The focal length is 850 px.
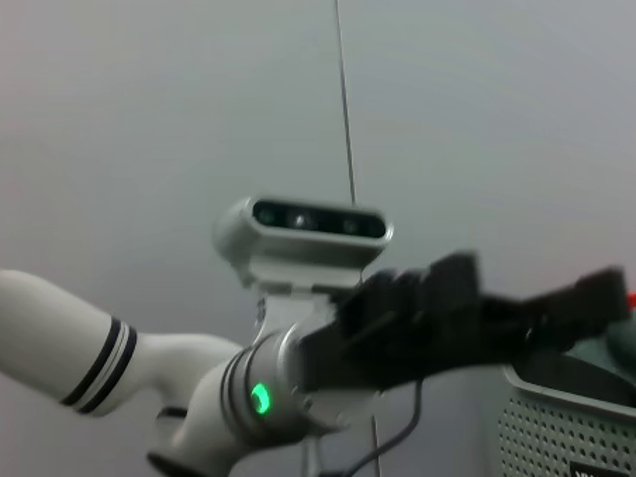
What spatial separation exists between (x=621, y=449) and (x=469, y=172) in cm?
32.3

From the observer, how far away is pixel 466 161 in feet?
2.570

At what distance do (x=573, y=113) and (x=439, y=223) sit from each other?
173 millimetres

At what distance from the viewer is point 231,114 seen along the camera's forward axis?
73.7 centimetres

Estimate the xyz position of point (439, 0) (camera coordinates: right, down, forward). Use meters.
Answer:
(0.112, -0.219, 0.773)

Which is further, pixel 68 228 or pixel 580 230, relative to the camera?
pixel 580 230

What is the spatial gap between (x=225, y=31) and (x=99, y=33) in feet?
0.338

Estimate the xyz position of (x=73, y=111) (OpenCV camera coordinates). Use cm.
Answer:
(-19.9, -10.4, 71.1)

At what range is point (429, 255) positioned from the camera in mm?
778

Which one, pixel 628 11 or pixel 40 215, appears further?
pixel 628 11

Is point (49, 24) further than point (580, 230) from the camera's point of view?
No

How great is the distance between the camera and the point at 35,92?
27.74 inches

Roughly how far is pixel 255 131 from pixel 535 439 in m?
0.343

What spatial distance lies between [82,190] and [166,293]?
109 mm

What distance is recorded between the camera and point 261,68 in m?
0.741

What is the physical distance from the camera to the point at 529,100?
31.30 inches

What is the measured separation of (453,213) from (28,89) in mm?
379

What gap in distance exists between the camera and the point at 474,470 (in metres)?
0.798

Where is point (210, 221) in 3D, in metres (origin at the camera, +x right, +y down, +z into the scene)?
(-0.092, -0.015, 0.737)

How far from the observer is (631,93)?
32.22 inches

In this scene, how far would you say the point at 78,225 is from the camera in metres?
0.715
